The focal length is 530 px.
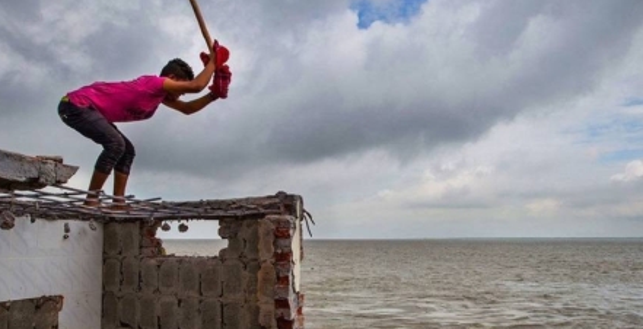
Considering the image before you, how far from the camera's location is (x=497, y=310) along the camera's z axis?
19.0m

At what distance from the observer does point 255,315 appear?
5768 millimetres

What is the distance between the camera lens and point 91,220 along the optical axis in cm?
641

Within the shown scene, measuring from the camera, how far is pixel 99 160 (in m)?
5.57

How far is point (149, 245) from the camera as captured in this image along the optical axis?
6.45 meters

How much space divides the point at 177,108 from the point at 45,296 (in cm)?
260

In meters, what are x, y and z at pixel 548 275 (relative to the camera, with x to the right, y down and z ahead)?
(15.95, 7.86, 36.96)

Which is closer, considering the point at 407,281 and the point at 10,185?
the point at 10,185

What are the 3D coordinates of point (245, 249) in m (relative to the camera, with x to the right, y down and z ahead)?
(-0.86, 0.96, 5.87)

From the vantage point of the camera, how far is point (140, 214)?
5.92 meters

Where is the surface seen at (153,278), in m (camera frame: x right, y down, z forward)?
(-2.06, 1.40, 6.34)

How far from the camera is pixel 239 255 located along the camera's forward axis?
5.90m

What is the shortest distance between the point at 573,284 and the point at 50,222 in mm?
30402

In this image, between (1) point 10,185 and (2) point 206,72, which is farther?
(2) point 206,72

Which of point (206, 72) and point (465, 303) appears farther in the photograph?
point (465, 303)

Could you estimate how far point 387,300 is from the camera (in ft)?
71.8

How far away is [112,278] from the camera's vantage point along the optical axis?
6541mm

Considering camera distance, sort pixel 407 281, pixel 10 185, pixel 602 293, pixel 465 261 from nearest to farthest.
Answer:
pixel 10 185 < pixel 602 293 < pixel 407 281 < pixel 465 261

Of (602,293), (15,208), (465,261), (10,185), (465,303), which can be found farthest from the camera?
(465,261)

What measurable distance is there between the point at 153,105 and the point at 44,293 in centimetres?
245

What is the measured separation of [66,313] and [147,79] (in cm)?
291

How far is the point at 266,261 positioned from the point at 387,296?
18.9m

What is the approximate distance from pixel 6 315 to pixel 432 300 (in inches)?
744
